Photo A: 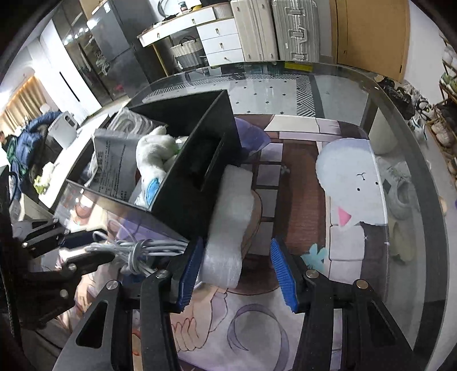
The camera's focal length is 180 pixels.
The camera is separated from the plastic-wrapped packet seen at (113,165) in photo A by 0.15 metres.
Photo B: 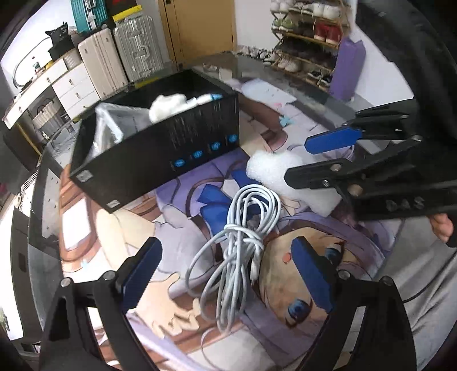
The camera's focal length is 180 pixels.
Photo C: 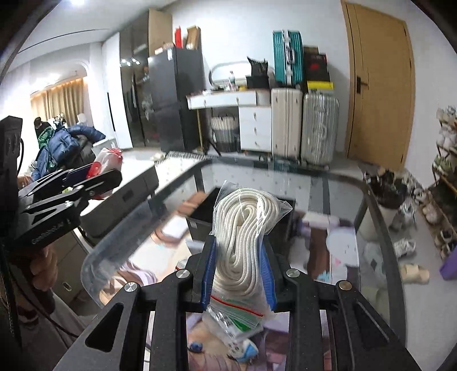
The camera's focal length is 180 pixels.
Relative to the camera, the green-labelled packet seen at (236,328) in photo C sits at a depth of 0.18 metres.
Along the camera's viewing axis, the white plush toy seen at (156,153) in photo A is 0.12 metres out.
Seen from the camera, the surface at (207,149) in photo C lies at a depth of 2.25 metres.
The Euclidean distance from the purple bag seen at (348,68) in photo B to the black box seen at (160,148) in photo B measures 1.39 metres.
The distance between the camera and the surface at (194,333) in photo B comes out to 0.11 metres.
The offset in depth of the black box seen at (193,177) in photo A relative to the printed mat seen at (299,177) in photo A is -0.05 metres.
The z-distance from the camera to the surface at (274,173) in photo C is 0.65 metres.
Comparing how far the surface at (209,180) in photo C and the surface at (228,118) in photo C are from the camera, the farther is the surface at (228,118) in photo C.
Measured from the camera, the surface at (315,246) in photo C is 0.31 metres away.
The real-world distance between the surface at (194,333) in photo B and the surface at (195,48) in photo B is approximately 2.45 metres.
